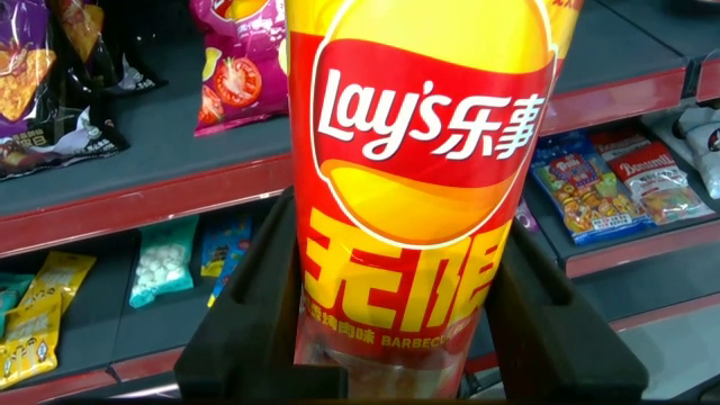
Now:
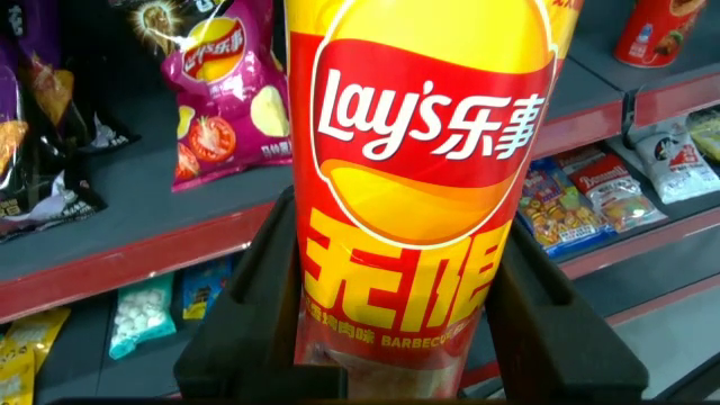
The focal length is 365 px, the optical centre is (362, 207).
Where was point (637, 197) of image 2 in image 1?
[682, 189]
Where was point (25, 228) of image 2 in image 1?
[51, 162]
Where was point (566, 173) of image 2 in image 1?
[605, 159]
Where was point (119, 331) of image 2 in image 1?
[140, 282]
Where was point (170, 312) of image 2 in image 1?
[189, 267]
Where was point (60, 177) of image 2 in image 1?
[85, 112]
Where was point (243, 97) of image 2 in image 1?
[271, 38]
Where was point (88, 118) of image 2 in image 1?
[116, 58]
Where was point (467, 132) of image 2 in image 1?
on the gripper
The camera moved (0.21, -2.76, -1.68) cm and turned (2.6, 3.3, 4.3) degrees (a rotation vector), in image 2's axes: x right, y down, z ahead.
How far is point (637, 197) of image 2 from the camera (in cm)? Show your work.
Match in image 1: (682, 189)
Lens distortion: small
Without the rotation = (682, 189) rotated by (-2.6, -3.3, -4.3) degrees = (644, 184)
Parallax in y = 184 - 197 = -13 px
Pixels from centre = 184 - 207 = -23 px
Depth = (focal length * move down - pixels from centre * move ahead) / parallax = (365 * (-2.76) - (-23) * (-1.68)) / (-13) = (-1007.4 - 38.64) / (-13) = -1046.04 / (-13) = 80.5 cm
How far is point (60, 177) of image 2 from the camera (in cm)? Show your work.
Match in image 1: (85, 112)
Lens distortion: small
Without the rotation = (85, 112) rotated by (-2.6, -3.3, -4.3) degrees = (47, 148)
Parallax in y = 148 - 177 = -29 px
Pixels from centre = 148 - 207 = -59 px
Depth = (focal length * move down - pixels from centre * move ahead) / parallax = (365 * (-2.76) - (-59) * (-1.68)) / (-29) = (-1007.4 - 99.12) / (-29) = -1106.52 / (-29) = 38.2 cm
